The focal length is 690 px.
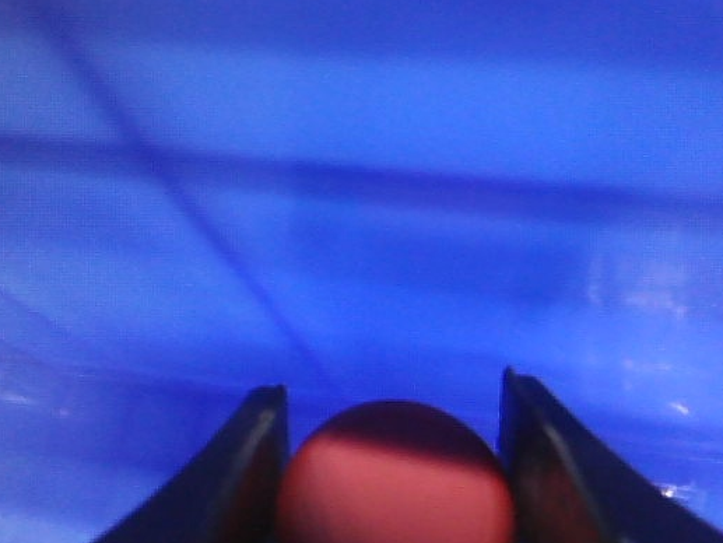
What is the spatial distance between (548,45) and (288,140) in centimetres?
3.3

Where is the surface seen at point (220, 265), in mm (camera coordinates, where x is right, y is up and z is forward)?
(-25, 1, 121)

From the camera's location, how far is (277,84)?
0.237 ft

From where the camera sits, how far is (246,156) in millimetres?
86

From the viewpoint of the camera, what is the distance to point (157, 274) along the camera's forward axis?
0.427 feet

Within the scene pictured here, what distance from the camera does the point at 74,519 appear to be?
0.196 metres

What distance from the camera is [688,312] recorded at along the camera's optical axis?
0.106m

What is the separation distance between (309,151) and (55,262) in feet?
0.240

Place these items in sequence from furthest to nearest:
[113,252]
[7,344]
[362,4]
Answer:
1. [7,344]
2. [113,252]
3. [362,4]

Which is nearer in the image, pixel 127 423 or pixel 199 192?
pixel 199 192

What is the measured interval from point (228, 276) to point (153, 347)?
63 millimetres

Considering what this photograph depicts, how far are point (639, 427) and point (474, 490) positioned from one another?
0.278 feet

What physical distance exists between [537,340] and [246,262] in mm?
56

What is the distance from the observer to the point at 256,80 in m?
0.072

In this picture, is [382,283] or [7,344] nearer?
[382,283]

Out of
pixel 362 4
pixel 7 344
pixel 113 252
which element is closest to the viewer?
pixel 362 4

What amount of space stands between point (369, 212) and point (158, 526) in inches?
1.79

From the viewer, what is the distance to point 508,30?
2.37 inches

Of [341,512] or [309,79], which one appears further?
[341,512]

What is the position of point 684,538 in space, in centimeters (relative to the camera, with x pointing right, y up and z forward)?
(3.2, -2.7, 7.0)

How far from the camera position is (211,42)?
0.068m

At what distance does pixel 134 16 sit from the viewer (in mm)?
67

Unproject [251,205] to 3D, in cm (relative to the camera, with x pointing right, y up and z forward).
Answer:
(-1.6, 0.9, 9.8)
